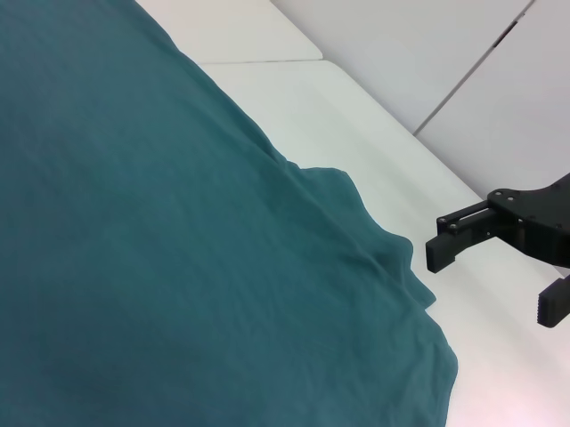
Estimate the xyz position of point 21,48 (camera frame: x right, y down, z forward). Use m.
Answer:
(-0.207, -0.136, 0.442)

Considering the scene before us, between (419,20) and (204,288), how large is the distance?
552mm

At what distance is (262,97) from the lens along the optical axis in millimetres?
623

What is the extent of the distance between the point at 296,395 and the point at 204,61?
394mm

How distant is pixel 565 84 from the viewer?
0.674m

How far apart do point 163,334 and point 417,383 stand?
0.678 ft

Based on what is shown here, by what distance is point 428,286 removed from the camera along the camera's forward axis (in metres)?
0.536

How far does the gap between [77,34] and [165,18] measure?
0.149 metres

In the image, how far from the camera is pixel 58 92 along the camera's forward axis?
42.9 cm

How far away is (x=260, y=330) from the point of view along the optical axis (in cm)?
37.3

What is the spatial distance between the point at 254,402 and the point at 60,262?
0.468 ft

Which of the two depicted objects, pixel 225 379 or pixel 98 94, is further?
pixel 98 94

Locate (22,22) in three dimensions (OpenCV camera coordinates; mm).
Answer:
(-218, -166, 466)

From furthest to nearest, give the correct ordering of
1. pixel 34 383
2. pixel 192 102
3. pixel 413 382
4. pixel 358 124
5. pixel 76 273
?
pixel 358 124 → pixel 192 102 → pixel 413 382 → pixel 76 273 → pixel 34 383

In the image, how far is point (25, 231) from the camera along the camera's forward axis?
32.4cm

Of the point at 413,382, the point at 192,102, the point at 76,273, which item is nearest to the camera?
the point at 76,273

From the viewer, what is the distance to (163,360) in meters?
0.316

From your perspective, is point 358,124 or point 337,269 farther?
point 358,124

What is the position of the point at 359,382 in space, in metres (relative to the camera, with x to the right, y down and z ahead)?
(0.057, 0.118, 0.388)

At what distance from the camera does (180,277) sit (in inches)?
14.40

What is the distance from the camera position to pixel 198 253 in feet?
1.283

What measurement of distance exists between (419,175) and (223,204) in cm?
36.1

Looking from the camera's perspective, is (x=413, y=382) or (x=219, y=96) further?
(x=219, y=96)
